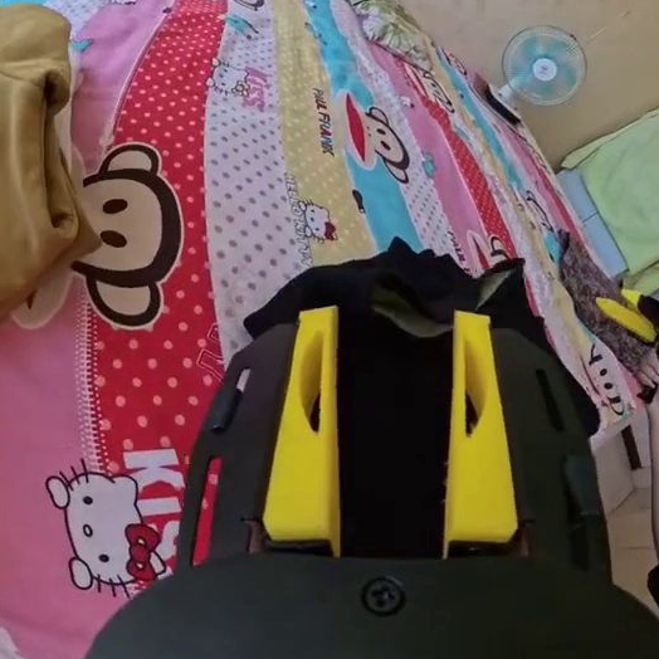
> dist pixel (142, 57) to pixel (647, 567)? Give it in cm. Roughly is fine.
approximately 182cm
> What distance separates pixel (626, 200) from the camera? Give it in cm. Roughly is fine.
approximately 150cm
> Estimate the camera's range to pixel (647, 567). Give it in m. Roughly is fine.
approximately 0.72m
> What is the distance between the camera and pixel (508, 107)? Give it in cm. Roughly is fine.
approximately 117cm
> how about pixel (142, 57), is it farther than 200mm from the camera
yep
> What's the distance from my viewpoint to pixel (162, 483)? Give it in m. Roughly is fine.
approximately 0.22m
